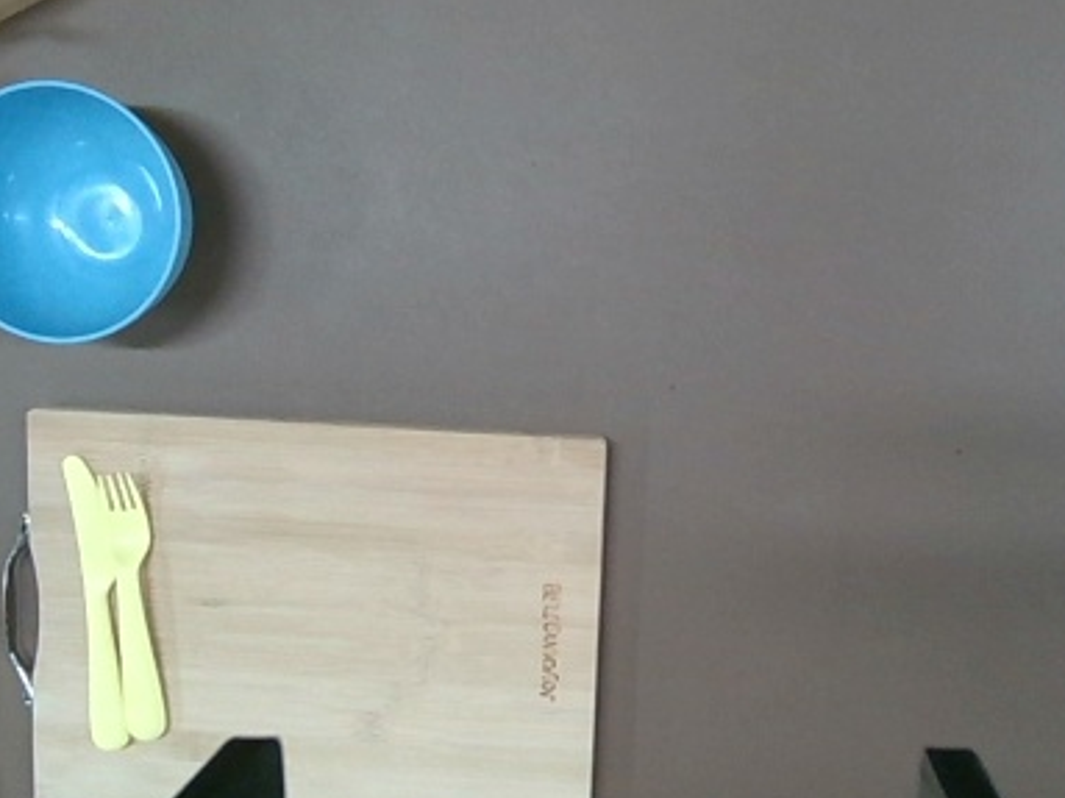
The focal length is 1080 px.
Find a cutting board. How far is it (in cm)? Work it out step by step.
Position in the image: (374, 596)
Endpoints: (40, 610), (596, 640)
Apparent size = √((596 − 40)² + (640 − 610)²) = 557 px
Actual size ≈ 32.3 cm
Distance from the camera = focal length × actual size ÷ apparent size = 1080 × 32.3 ÷ 557 = 62.6 cm
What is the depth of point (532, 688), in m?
0.620
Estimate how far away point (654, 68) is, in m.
0.596
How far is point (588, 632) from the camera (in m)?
0.616
